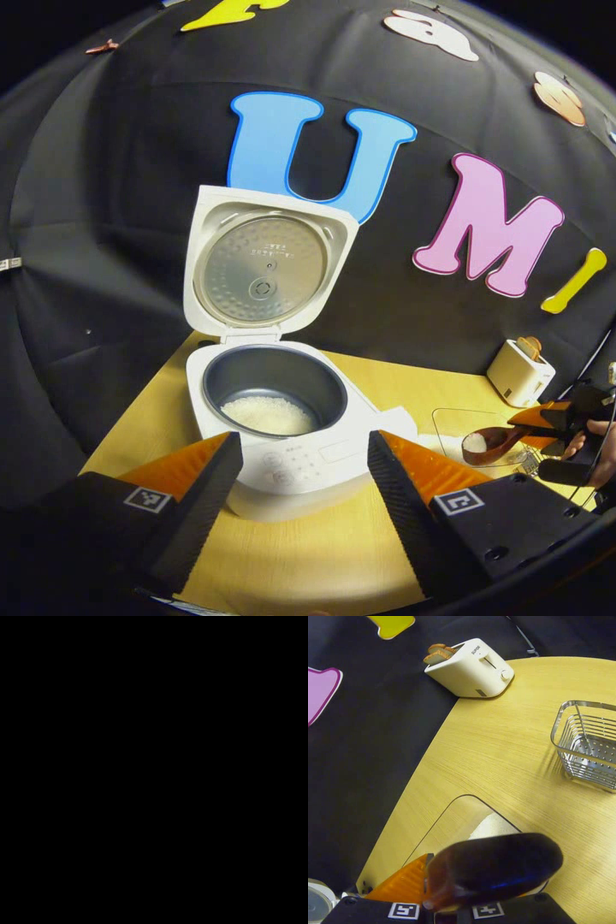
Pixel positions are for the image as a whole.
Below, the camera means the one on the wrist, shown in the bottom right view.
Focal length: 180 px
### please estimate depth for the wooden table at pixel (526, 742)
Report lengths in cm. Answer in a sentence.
The z-distance from the camera to the wooden table at pixel (526, 742) is 34.1 centimeters.

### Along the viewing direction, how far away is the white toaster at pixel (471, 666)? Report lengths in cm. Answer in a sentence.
The white toaster at pixel (471, 666) has a depth from the camera of 34.0 centimeters.

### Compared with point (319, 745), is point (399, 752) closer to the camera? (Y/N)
N

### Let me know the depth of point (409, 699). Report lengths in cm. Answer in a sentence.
From the viewpoint of this photo, point (409, 699) is 44.4 centimeters away.

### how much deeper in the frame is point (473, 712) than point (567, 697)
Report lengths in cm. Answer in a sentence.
The range offset of point (473, 712) beyond point (567, 697) is 18.4 centimeters.

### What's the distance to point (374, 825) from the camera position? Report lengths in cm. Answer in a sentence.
The camera sees point (374, 825) at a depth of 49.5 centimeters.

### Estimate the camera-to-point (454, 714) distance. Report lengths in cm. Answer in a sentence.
The z-distance from the camera to point (454, 714) is 54.4 centimeters.

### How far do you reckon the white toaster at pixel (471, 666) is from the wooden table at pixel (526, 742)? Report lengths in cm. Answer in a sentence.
Measured point to point, the white toaster at pixel (471, 666) and the wooden table at pixel (526, 742) are 22.4 centimeters apart.

